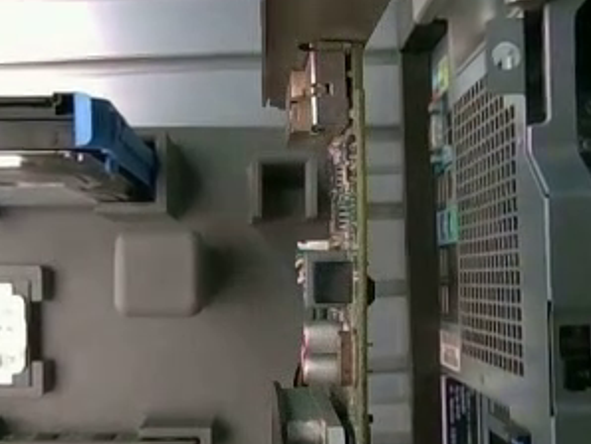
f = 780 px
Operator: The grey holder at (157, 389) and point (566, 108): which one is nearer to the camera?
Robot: Point (566, 108)
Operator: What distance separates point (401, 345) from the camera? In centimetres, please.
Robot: Approx. 40.0 cm
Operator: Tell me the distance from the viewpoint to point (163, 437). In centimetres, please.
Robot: Approx. 36.7 cm
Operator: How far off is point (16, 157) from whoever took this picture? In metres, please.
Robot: Approx. 0.253 m
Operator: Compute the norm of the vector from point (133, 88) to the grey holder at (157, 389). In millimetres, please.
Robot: Approx. 155 mm
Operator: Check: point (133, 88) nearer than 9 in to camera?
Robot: No
